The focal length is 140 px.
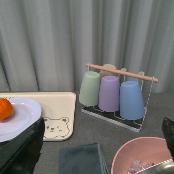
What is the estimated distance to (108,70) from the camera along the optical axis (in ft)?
1.71

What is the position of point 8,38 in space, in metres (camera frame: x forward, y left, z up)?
(0.567, 0.306, 0.191)

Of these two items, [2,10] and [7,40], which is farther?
[7,40]

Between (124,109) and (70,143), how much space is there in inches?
7.73

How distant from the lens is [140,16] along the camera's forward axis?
1.838ft

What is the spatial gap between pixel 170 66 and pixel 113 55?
267mm

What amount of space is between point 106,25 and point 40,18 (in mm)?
262

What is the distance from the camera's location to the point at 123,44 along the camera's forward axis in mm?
643

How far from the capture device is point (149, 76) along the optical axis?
720mm

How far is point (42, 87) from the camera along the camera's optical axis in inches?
28.14

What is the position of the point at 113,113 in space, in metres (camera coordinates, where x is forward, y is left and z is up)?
(0.545, -0.101, -0.101)

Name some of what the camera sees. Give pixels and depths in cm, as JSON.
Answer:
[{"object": "pink bowl", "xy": [139, 154], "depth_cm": 34.6}]

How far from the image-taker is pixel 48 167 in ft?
1.24

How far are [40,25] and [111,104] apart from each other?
40.6 cm

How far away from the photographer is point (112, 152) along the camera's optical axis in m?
0.41

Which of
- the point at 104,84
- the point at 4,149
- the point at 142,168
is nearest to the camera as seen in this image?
the point at 4,149

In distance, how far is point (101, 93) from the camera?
48.0 cm

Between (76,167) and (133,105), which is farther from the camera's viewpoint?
(133,105)
